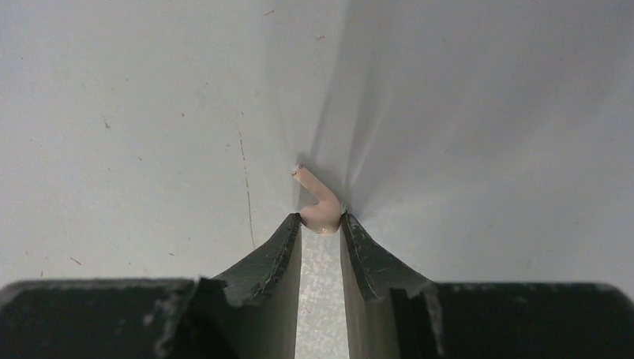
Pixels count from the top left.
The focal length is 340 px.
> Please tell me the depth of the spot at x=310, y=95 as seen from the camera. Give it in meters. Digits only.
0.128
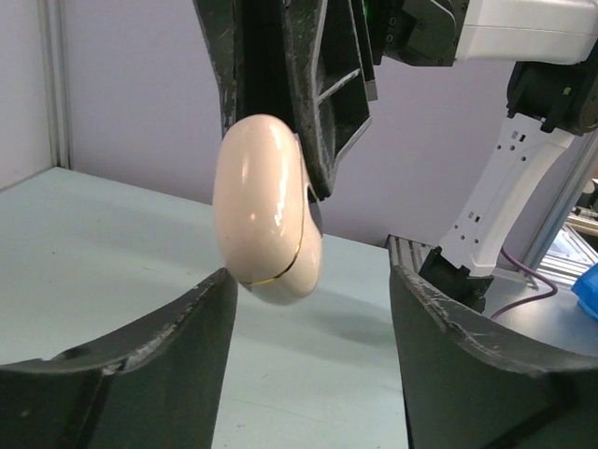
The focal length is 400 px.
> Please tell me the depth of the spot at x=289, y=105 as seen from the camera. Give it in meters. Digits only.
0.154
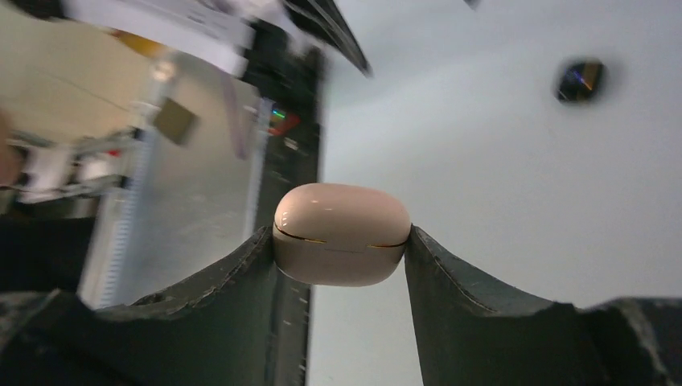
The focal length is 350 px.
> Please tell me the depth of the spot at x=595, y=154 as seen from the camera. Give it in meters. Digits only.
0.368
